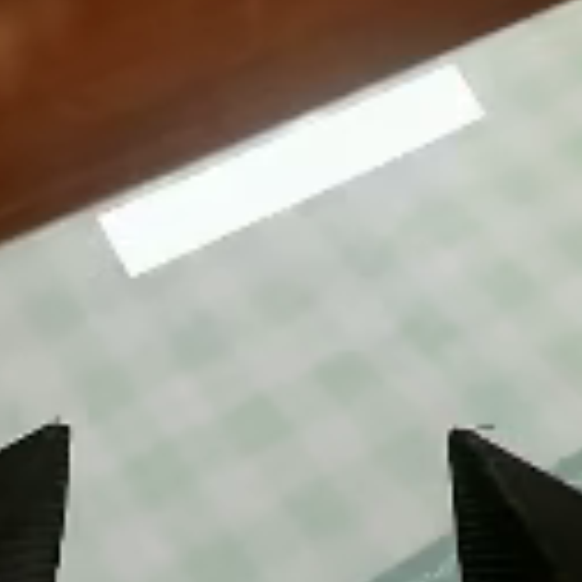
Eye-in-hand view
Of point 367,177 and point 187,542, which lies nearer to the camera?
point 187,542
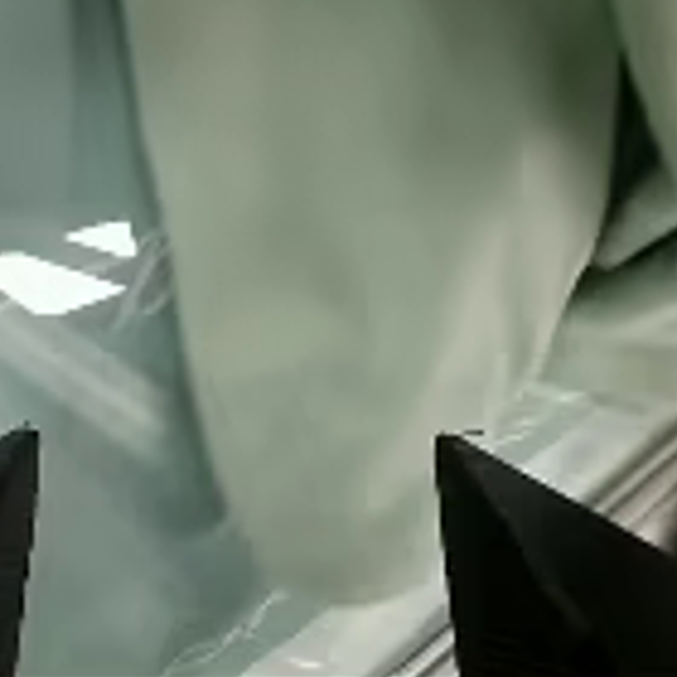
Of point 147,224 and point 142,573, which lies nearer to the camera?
point 147,224
